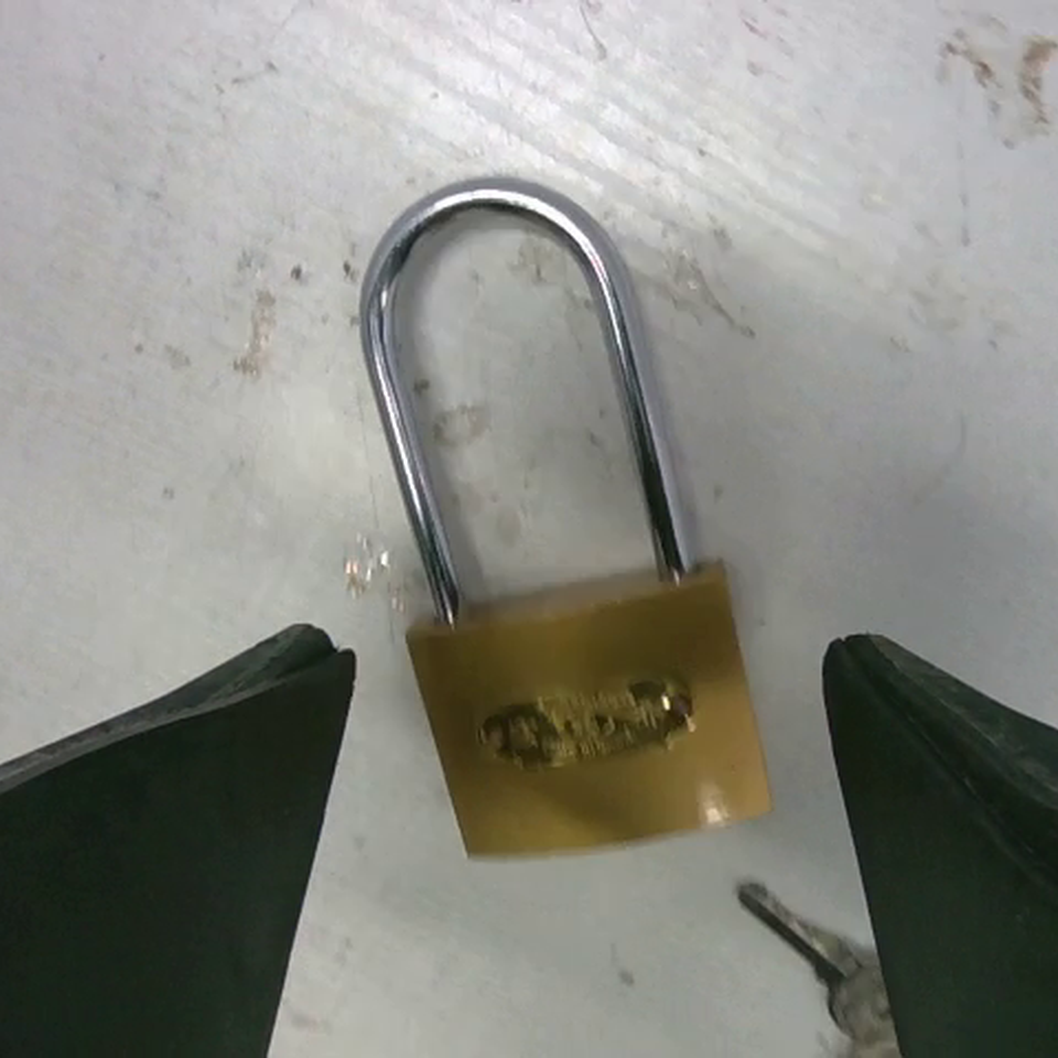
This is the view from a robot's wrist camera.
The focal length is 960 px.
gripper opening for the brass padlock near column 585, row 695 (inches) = 1.8
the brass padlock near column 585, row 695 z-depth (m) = 0.162
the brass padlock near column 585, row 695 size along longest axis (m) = 0.115
